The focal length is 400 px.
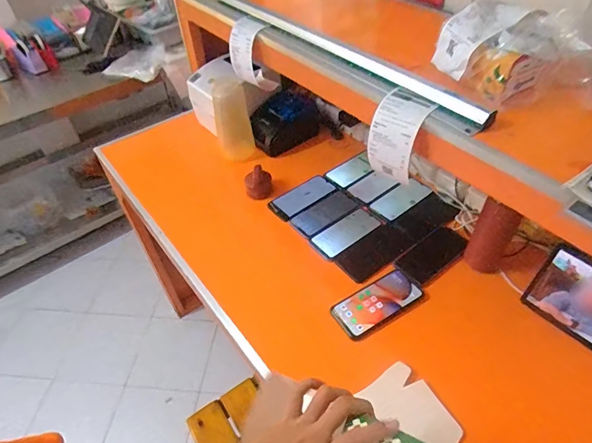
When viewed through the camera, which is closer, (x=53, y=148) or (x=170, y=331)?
(x=170, y=331)

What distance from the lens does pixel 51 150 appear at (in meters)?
1.823

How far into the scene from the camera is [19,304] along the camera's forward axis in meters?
1.721

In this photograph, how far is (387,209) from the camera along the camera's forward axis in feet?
2.949

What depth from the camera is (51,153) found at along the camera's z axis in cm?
183.0

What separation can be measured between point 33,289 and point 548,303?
6.255 ft

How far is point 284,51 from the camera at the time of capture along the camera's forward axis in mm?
858

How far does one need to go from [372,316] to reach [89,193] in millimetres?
1562

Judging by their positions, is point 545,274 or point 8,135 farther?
point 8,135

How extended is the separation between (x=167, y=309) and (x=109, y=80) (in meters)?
0.919

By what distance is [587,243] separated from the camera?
0.529 meters

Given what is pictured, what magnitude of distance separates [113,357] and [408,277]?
1.256 m

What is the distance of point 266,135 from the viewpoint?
106.9 cm

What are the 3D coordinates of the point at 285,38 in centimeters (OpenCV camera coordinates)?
(-2.1, -37.6, 82.5)

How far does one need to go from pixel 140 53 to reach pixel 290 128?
0.802m

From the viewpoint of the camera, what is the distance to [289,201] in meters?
0.933

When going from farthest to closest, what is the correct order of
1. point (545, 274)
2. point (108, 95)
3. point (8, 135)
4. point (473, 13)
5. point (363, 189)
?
point (108, 95), point (8, 135), point (363, 189), point (545, 274), point (473, 13)

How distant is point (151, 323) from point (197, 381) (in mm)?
309

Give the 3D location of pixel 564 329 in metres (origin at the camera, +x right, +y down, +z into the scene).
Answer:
(0.456, 0.183, 0.683)

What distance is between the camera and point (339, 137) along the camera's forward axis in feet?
3.575

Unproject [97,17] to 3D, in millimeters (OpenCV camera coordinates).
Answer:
(-707, -725, 1431)

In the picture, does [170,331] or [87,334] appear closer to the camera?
[170,331]

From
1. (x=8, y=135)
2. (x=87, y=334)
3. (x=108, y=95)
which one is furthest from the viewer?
(x=87, y=334)
